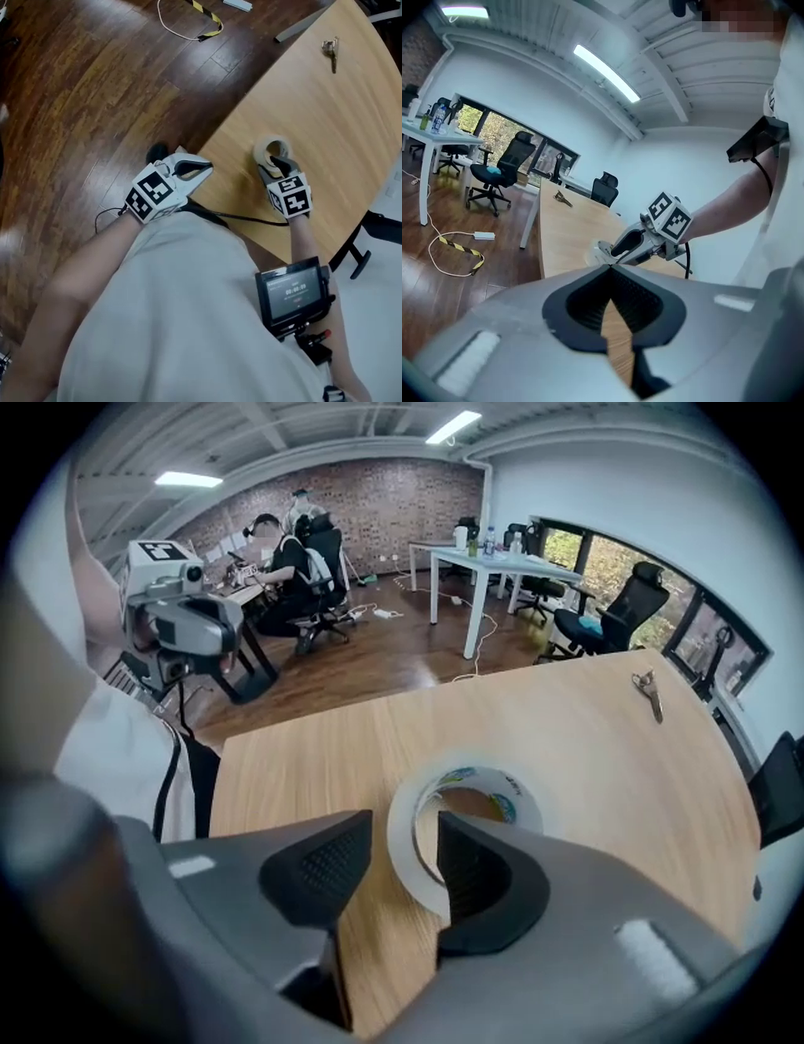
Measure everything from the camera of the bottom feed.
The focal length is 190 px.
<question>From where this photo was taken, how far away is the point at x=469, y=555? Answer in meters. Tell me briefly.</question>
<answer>The range from the camera to the point at x=469, y=555 is 0.958 m.</answer>
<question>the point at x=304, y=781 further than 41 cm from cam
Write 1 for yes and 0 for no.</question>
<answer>0</answer>
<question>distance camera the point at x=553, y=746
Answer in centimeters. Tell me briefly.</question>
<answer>In camera coordinates, the point at x=553, y=746 has a depth of 18.7 cm.</answer>
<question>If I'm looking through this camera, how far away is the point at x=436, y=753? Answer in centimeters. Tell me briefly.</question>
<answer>Looking through the camera, the point at x=436, y=753 is about 19.4 cm away.</answer>
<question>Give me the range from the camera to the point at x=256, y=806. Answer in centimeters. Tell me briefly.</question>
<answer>The camera sees the point at x=256, y=806 at a depth of 16.3 cm.</answer>
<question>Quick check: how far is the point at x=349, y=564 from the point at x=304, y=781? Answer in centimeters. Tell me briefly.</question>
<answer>Measured point to point, the point at x=349, y=564 and the point at x=304, y=781 are 402.0 cm apart.</answer>
